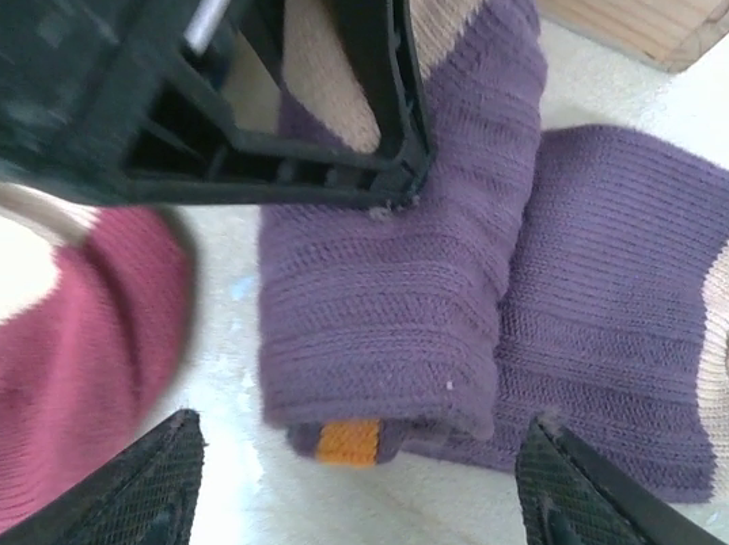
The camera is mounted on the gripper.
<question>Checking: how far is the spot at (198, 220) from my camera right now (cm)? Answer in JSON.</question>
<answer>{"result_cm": 14.3}</answer>
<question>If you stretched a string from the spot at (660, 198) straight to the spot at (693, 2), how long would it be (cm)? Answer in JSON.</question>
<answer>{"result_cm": 4.7}</answer>
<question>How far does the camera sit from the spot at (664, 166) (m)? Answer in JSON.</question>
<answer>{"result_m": 0.138}</answer>
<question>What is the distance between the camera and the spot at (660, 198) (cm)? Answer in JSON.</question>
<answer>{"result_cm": 13.9}</answer>
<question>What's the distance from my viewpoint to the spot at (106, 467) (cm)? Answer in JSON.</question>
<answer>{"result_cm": 7.3}</answer>
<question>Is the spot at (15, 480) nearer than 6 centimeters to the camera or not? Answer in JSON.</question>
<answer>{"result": false}</answer>
